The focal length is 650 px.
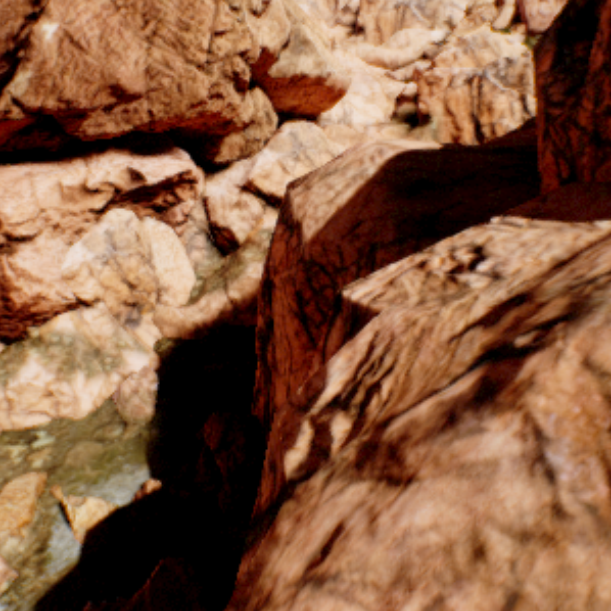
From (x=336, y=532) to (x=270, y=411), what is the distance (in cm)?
1879

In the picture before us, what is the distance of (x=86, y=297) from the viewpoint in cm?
3481

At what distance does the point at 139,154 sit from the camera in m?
38.1

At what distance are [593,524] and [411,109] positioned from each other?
50.3 m

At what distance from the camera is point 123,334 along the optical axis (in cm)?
3611

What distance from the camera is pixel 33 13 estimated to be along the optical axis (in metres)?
30.5

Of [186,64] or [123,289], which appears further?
[123,289]

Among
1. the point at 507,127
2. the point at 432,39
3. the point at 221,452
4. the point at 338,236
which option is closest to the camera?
the point at 338,236

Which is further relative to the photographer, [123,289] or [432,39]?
[432,39]

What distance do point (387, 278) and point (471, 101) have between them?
39.9 metres

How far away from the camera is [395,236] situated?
17.9 meters

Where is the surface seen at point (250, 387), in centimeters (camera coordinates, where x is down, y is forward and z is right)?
(383, 3306, -282)

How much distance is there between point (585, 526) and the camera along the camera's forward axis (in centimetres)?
496

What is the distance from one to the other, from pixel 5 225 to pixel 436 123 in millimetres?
31130

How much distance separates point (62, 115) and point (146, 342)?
44.2 ft

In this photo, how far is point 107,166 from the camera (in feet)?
115

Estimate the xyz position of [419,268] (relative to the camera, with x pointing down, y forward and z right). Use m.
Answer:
(-0.66, 10.70, 1.83)

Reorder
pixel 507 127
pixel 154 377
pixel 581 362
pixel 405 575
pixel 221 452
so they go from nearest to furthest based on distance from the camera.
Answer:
pixel 405 575 → pixel 581 362 → pixel 221 452 → pixel 154 377 → pixel 507 127

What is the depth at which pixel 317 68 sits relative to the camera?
41.7 metres

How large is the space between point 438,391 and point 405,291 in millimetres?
2991

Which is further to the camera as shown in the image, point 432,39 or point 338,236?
point 432,39

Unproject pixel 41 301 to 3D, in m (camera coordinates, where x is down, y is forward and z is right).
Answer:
(-0.35, 33.02, -13.53)

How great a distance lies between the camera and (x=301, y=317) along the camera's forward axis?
807 inches
